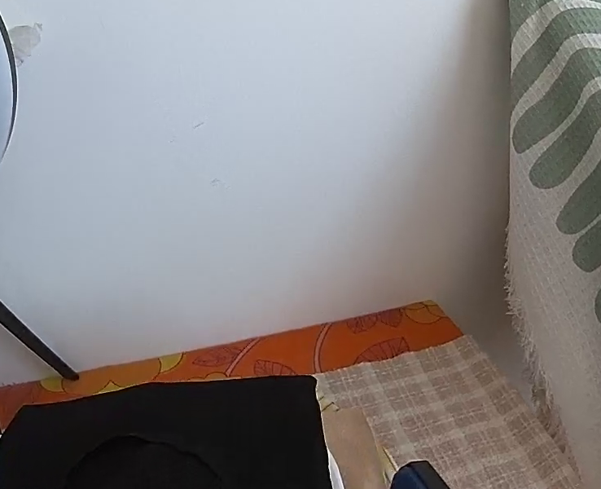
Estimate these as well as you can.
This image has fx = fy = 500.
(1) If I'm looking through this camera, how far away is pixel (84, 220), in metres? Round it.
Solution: The camera sees pixel (84, 220) at a depth of 0.42 m.
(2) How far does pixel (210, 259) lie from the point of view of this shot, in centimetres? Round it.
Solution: Pixel (210, 259) is at a depth of 48 cm.
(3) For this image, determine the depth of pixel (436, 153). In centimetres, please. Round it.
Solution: The range from the camera to pixel (436, 153) is 51 cm.
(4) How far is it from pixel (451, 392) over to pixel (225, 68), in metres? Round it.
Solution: distance from pixel (451, 392) to pixel (225, 68) is roughly 0.35 m
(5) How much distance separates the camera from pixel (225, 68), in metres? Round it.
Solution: The range from the camera to pixel (225, 68) is 0.41 m.
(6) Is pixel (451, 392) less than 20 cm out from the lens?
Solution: no
